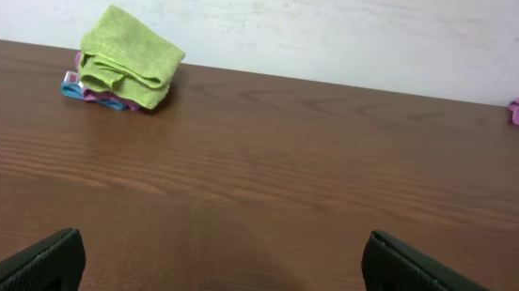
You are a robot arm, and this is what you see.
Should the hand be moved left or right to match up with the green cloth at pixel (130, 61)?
left
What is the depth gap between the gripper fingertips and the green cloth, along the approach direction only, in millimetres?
338
